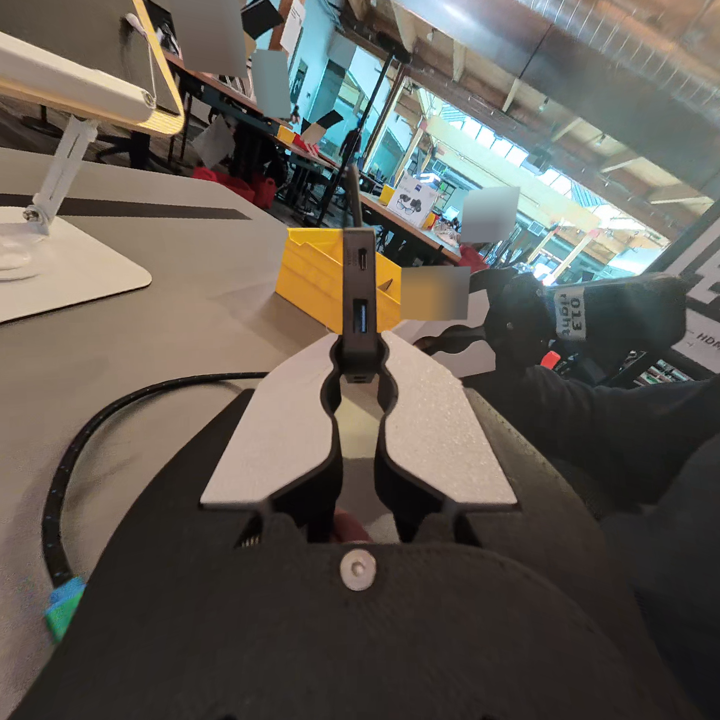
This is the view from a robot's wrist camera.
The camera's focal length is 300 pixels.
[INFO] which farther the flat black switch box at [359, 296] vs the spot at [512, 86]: The spot at [512, 86].
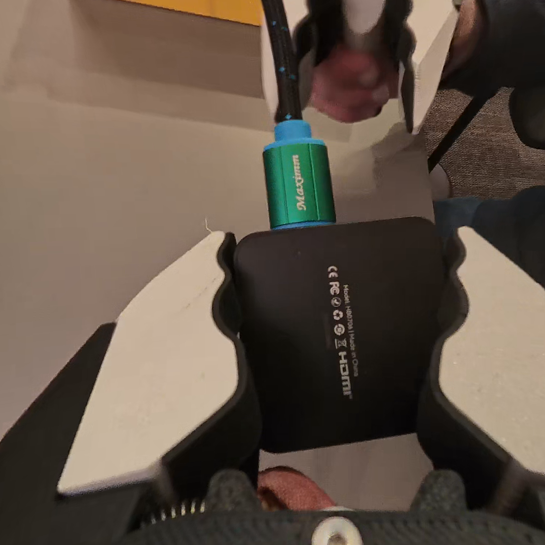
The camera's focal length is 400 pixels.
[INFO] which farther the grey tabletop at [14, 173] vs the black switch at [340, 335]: The grey tabletop.
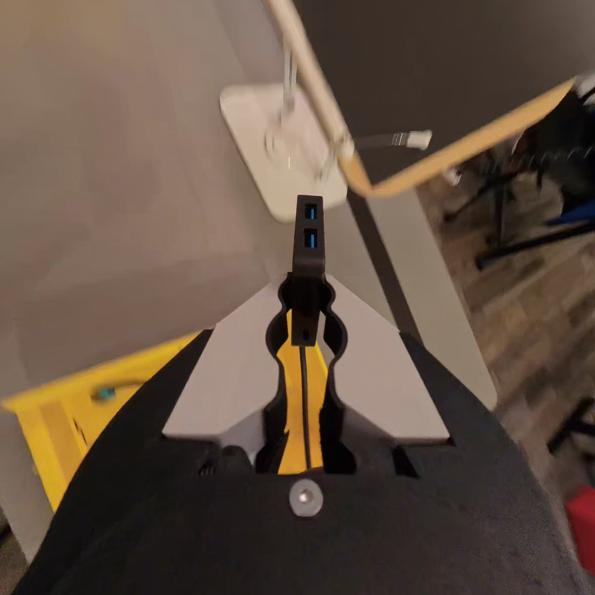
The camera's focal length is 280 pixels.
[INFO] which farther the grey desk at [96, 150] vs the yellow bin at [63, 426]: The grey desk.
